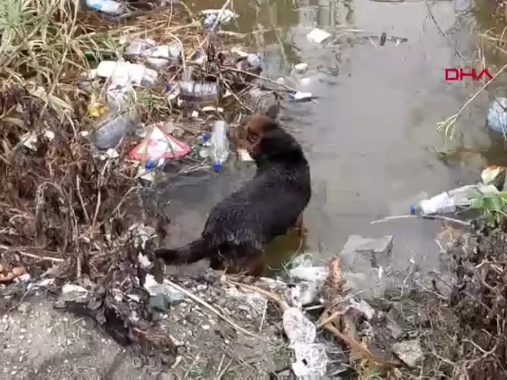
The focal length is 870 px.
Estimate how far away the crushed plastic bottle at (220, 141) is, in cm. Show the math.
Edge pixels: (219, 120), (219, 168)
Actual size ≈ 22.8 cm
Apparent size = 168 − 120 = 48 px
Depth = focal length × actual size ÷ apparent size = 870 × 22.8 ÷ 48 = 413.2 cm
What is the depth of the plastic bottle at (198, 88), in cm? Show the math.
Edge pixels: (178, 88), (218, 91)
Actual size ≈ 20.5 cm
Apparent size = √((218 − 178)² + (91 − 88)²) = 40 px
Depth = focal length × actual size ÷ apparent size = 870 × 20.5 ÷ 40 = 445.9 cm
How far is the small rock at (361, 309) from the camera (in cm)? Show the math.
Edge pixels: (351, 298), (374, 316)
Actual size ≈ 10.0 cm
Apparent size = √((374 − 351)² + (316 − 298)²) = 29 px
Depth = focal length × actual size ÷ apparent size = 870 × 10.0 ÷ 29 = 300.0 cm
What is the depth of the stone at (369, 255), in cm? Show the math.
Edge pixels: (339, 253), (390, 253)
Actual size ≈ 21.2 cm
Apparent size = 390 − 339 = 51 px
Depth = focal length × actual size ÷ apparent size = 870 × 21.2 ÷ 51 = 361.6 cm
